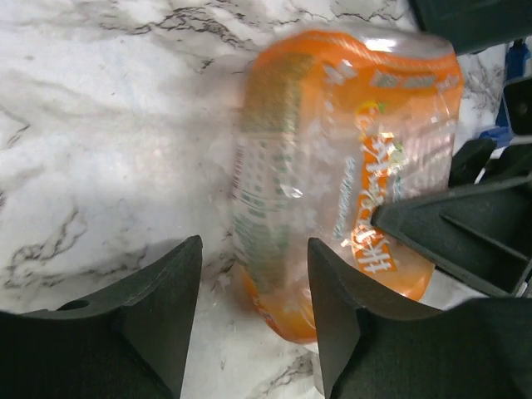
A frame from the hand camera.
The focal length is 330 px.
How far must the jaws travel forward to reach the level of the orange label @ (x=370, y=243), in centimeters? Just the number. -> 1.0
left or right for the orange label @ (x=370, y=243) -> right
